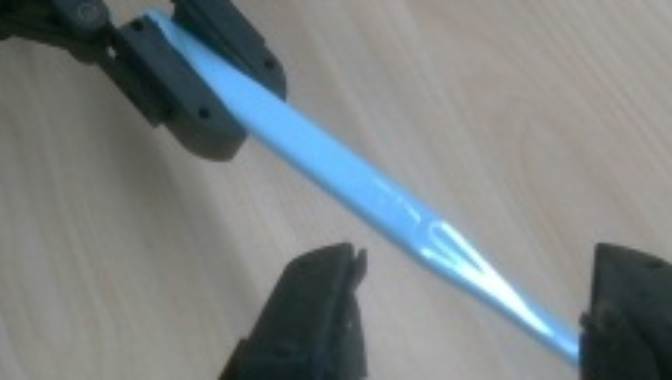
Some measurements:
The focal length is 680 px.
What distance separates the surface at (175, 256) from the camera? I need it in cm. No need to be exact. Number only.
24
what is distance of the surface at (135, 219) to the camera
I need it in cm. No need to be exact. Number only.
25
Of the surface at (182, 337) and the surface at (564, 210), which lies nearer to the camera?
surface at (182, 337)
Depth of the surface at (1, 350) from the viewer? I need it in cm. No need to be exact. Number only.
22
